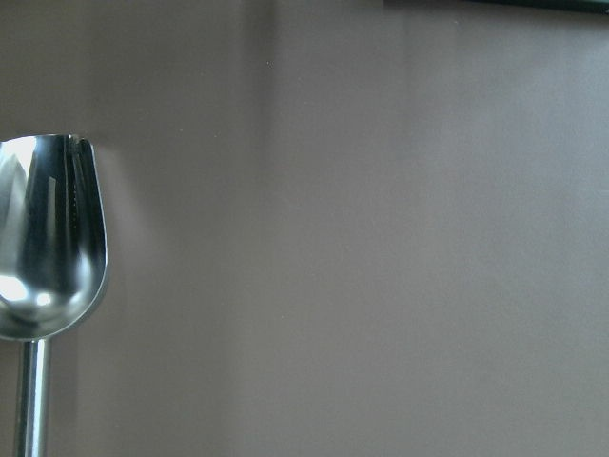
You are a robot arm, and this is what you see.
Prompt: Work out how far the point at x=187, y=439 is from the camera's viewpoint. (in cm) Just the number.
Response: 33.0

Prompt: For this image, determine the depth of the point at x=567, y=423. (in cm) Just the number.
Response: 33.6

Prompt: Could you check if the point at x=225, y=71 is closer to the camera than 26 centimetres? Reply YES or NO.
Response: NO

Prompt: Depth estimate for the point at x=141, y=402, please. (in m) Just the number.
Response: 0.330

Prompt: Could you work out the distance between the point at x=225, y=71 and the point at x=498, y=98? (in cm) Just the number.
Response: 20.8

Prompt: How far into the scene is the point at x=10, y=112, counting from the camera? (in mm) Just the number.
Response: 328

